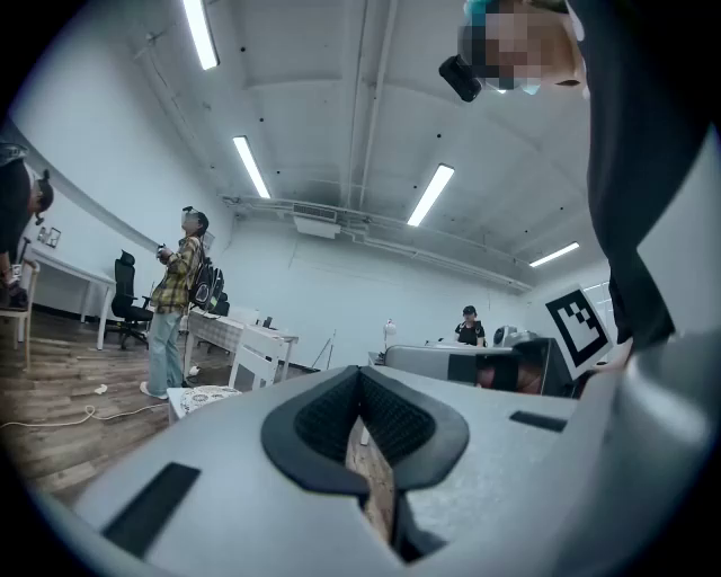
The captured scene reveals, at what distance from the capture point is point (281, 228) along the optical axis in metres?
3.843

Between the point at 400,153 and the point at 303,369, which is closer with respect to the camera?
the point at 400,153

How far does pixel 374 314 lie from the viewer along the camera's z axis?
358.4 cm

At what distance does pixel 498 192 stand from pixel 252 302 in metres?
5.513

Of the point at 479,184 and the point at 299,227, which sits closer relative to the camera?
the point at 479,184

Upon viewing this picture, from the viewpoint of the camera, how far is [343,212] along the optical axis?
133.01 inches

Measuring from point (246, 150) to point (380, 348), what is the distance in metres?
4.084

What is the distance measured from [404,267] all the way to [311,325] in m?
2.475

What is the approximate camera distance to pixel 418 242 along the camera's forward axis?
396.7cm

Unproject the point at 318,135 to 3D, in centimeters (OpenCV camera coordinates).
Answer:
(-61.3, -223.3, 202.2)

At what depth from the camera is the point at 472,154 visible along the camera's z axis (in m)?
1.982

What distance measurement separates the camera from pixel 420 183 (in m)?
2.770

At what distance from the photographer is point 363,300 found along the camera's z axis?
363.7cm

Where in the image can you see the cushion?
[210,394]

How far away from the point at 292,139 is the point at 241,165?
46.20 inches

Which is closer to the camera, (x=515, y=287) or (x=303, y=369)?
(x=303, y=369)

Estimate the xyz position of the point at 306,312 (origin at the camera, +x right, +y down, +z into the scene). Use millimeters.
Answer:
(-1097, 589, 3450)

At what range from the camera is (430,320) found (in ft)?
12.086
